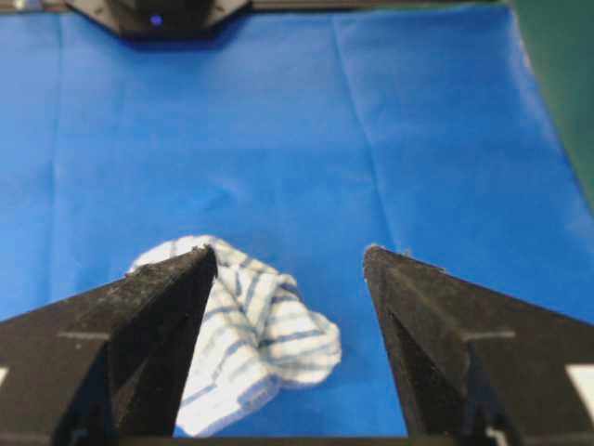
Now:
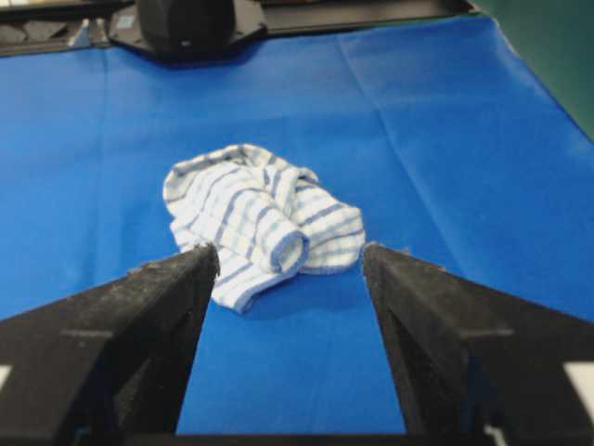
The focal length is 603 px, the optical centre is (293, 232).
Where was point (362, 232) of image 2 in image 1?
[338, 352]
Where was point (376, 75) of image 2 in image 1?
[371, 85]
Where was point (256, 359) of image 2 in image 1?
out of view
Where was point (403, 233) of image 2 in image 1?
hidden
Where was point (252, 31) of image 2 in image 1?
[235, 6]
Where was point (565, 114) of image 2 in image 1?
[572, 167]
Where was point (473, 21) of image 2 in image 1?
[488, 12]
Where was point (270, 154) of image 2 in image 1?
[244, 254]
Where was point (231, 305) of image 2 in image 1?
[191, 437]
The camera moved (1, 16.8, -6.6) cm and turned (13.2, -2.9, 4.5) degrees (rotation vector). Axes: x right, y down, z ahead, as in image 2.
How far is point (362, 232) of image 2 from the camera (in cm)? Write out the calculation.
In image 1: (338, 352)
Lens distortion: small
With the camera's turn undone = (338, 352) rotated by (-13.2, 2.9, -4.5) degrees = (389, 502)
Parallax in y = 502 - 232 = 270 px
Pixels from centre = 502 - 232 = 270 px
Depth = (focal length × move down - pixels from centre × move ahead) / parallax = (603 × 16.8 - 270 × (-6.6)) / 270 = (10130.4 - (-1782)) / 270 = 11912.4 / 270 = 44.1 cm
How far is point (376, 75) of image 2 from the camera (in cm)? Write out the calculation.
In image 1: (371, 85)
Lens distortion: small
With the camera's turn undone = (371, 85) rotated by (-13.2, 2.9, -4.5) degrees = (393, 219)
Parallax in y = 219 - 75 = 144 px
Pixels from centre = 219 - 232 = -13 px
Depth = (focal length × move down - pixels from centre × move ahead) / parallax = (603 × 16.8 - (-13) × (-6.6)) / 144 = (10130.4 - 85.8) / 144 = 10044.6 / 144 = 69.8 cm
